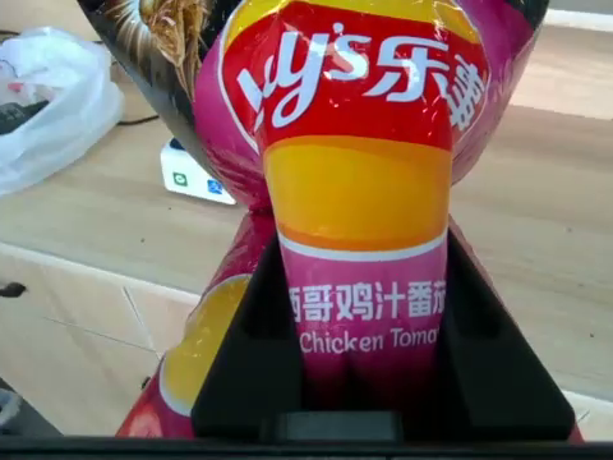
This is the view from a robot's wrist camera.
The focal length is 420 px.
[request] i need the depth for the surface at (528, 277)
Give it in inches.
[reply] roughly 16 inches
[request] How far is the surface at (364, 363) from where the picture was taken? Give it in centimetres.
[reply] roughly 7 centimetres
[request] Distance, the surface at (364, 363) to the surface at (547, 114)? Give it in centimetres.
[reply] roughly 69 centimetres
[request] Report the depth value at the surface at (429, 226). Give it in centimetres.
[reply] roughly 7 centimetres
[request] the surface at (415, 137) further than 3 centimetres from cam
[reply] yes
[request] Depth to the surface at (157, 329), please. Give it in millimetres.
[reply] roughly 476 millimetres
